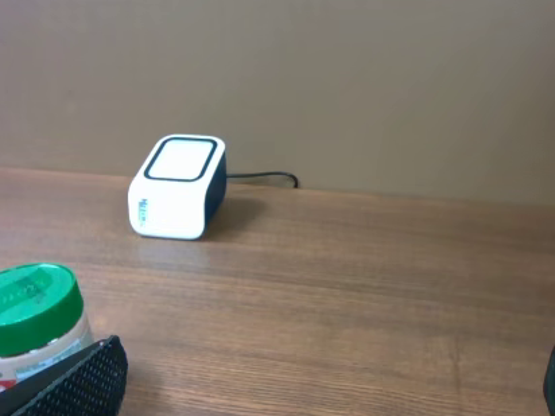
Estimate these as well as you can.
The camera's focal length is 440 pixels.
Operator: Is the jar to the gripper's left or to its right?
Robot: Left
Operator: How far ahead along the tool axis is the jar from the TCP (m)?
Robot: 0.127 m
